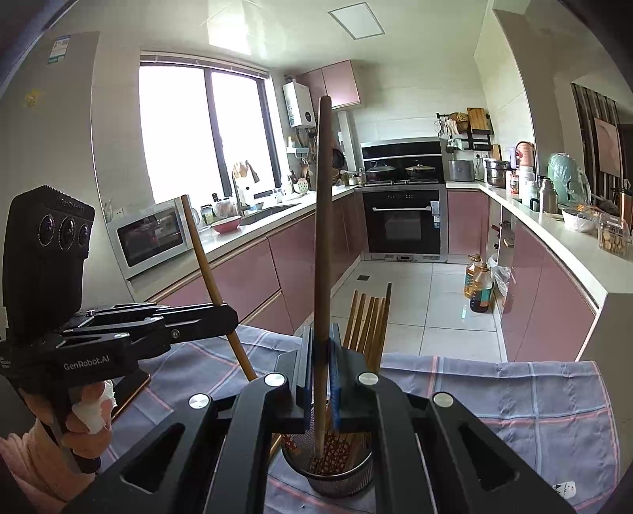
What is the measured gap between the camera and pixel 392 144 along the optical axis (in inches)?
89.31

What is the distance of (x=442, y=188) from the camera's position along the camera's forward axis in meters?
1.865

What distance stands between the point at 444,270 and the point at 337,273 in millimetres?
1010

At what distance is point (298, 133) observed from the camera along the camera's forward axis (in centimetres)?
229.0

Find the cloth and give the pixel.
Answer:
[534, 399]

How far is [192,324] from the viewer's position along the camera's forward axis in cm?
11.4

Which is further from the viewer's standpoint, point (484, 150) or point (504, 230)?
point (484, 150)

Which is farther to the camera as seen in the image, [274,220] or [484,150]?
[484,150]

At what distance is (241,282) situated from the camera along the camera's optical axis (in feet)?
3.518

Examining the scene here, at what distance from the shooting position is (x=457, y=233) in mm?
1984

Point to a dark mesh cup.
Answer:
(340, 479)

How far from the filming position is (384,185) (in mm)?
2136

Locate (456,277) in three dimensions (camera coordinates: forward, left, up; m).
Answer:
(1.892, -1.219, -0.037)

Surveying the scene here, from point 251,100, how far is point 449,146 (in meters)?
2.082

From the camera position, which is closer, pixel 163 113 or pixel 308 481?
pixel 308 481

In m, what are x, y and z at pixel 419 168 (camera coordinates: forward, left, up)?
(2.010, -0.959, 1.000)

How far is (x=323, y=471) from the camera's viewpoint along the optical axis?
0.608 feet

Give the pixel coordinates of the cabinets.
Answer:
(546, 293)

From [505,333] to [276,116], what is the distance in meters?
2.603

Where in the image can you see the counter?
[574, 253]

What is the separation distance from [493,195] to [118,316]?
1792 mm
